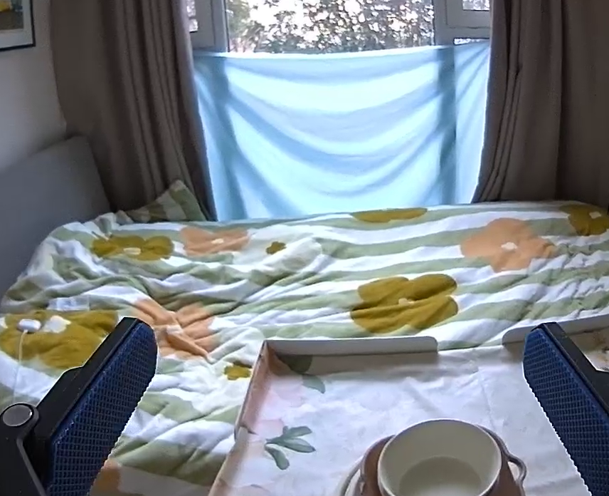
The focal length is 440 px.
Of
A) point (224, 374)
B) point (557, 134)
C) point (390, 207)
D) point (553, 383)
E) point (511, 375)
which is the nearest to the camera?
point (553, 383)

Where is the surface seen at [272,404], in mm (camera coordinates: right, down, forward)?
(-50, 236, 632)

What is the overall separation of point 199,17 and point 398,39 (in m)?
0.894

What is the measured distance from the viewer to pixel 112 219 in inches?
65.09

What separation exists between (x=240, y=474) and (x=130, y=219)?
1.496m

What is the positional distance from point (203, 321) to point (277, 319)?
0.208 meters

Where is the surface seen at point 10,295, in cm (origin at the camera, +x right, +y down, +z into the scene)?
(-86.9, 16.1, 107.8)

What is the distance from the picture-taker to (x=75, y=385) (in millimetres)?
83

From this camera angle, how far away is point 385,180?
195.4 cm

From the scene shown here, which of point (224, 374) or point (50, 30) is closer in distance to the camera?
point (224, 374)

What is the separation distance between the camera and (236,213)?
2076 millimetres

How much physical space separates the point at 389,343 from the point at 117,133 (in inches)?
64.17

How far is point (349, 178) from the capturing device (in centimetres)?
196.2

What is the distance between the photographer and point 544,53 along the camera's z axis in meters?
1.482

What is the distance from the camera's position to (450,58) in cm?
170.3

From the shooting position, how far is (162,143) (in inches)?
72.50

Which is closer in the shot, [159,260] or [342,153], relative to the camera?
[159,260]

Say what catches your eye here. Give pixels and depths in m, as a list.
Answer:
- table (413, 383): 0.637 m
- floral cloth (271, 475): 0.513 m
